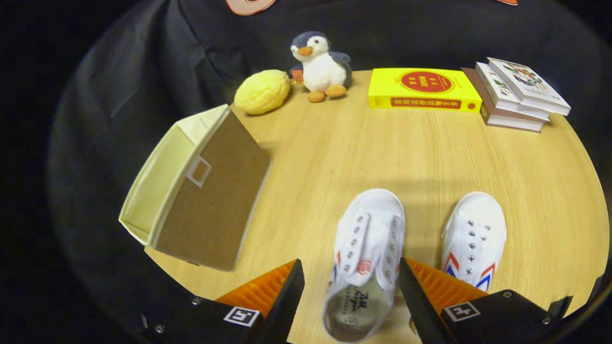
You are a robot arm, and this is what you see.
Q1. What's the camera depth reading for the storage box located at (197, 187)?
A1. 259 mm

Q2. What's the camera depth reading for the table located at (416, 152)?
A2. 329 mm

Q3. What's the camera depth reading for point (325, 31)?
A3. 578 mm

